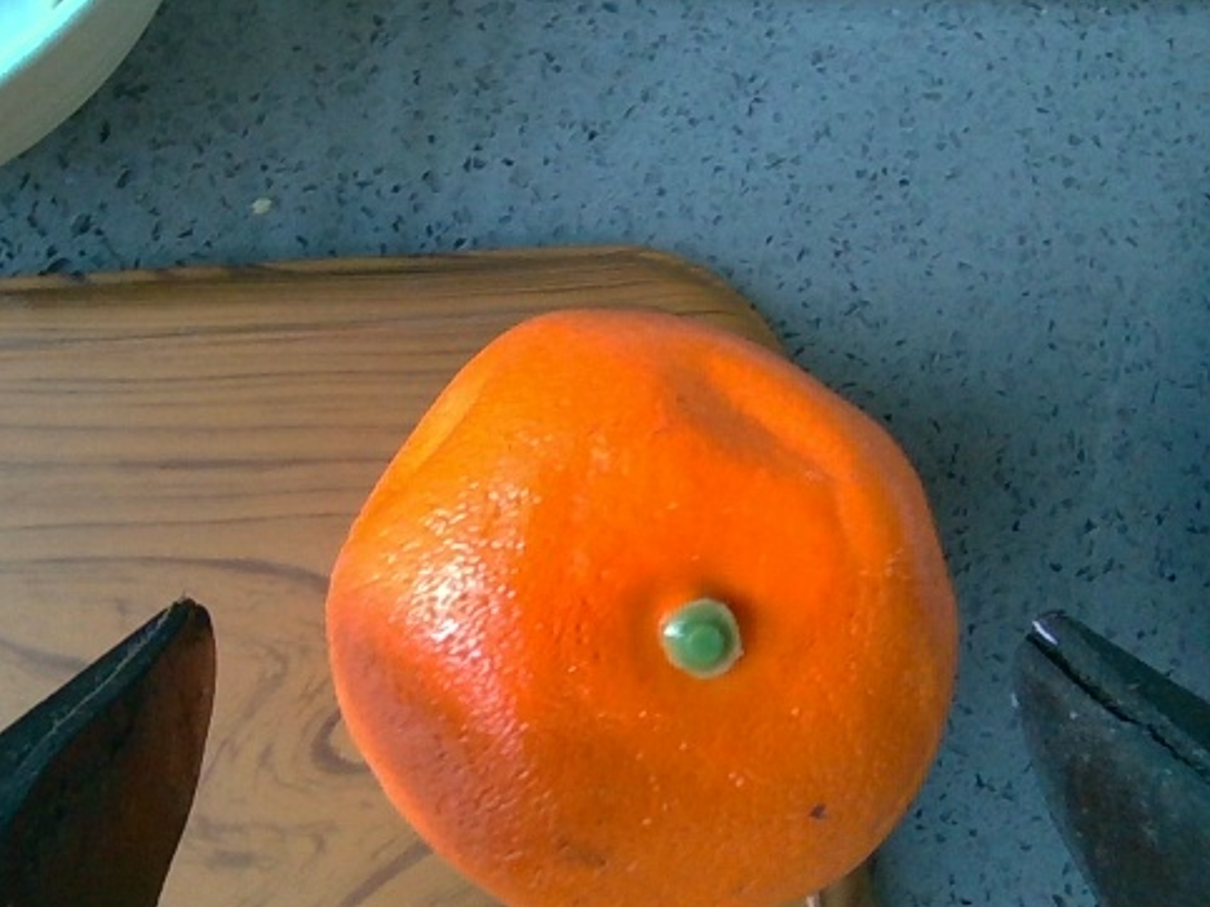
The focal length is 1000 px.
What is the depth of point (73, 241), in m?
0.167
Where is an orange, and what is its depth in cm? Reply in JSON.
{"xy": [645, 625], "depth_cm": 9.9}
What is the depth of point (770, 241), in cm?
18.9
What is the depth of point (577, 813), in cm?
9.7
